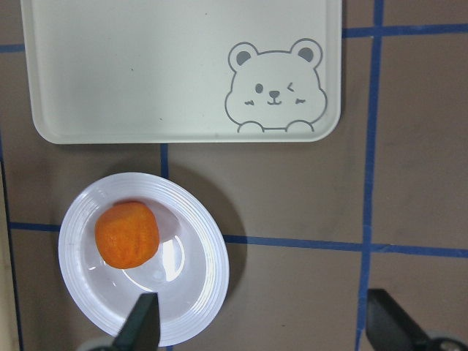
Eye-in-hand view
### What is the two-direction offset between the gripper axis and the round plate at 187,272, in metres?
You'd move 0.075 m left and 0.091 m down.

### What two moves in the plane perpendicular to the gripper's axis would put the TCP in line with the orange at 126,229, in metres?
You'd move 0.135 m left and 0.023 m down.

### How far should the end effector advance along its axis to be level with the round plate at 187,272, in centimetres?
Something like 26.6 cm.

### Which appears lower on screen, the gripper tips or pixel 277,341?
Pixel 277,341 is lower in the camera image.

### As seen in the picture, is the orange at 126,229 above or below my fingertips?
The orange at 126,229 appears above the fingertips in the picture.

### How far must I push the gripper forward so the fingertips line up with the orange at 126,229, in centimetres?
21.7 cm forward.

